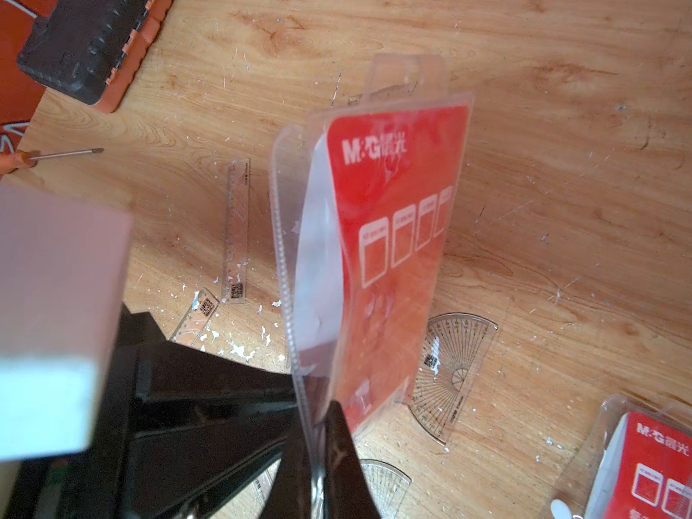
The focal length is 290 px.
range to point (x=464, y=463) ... 24.1 cm
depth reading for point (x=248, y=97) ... 35.6 cm
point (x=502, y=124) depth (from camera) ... 28.2 cm
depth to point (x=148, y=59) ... 41.3 cm
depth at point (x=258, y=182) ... 33.0 cm
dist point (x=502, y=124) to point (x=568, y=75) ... 6.6 cm
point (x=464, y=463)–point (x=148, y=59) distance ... 61.3 cm
